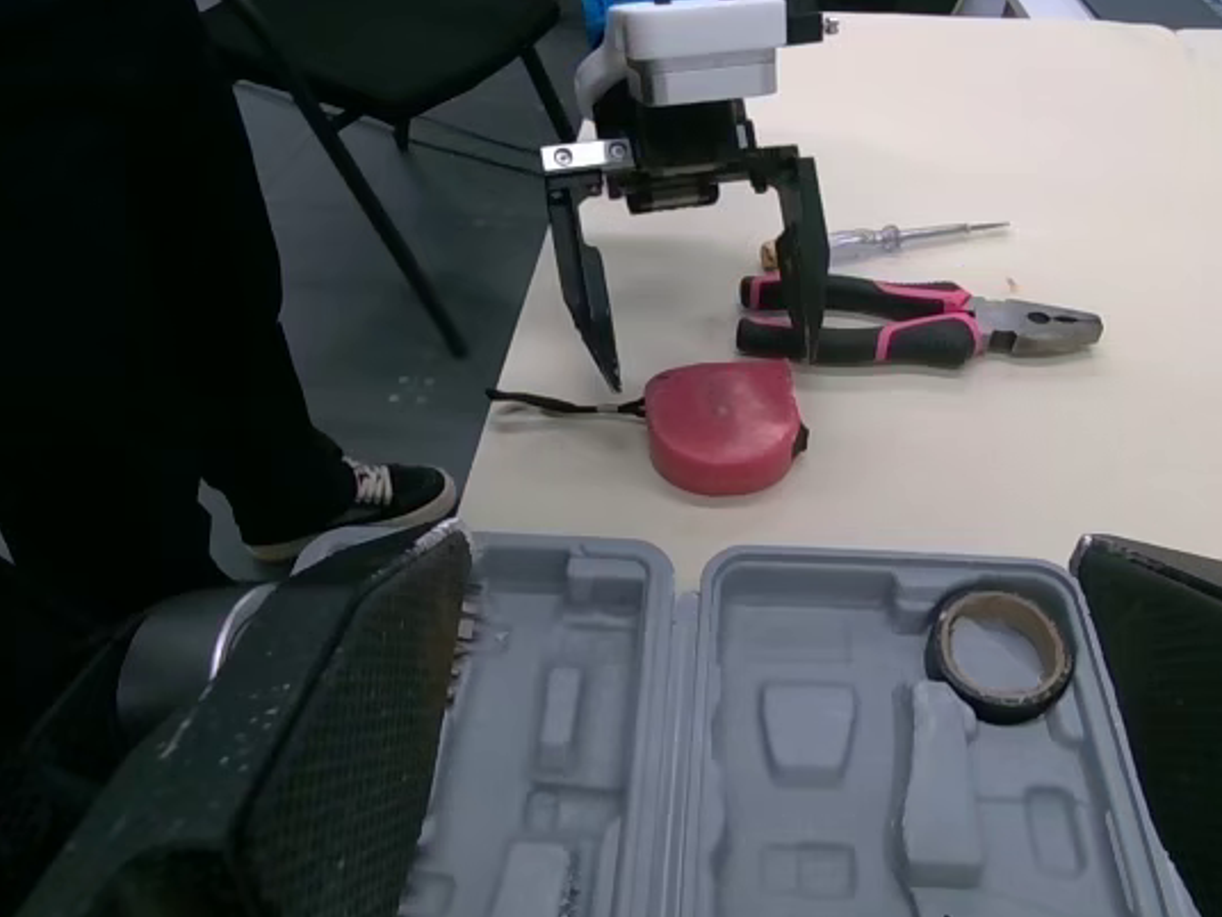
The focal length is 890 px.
**Question:** Guess how far the black strap at (543, 404) is from the lens.
**Answer:** Approximately 35 cm.

**Question:** In the real world, how wide is the dark tape roll at (1006, 708)?
**Answer:** 4 cm or so.

**Question:** how far is it the black strap at (543, 404) to the dark tape roll at (1006, 708)
**Answer:** About 20 cm apart.

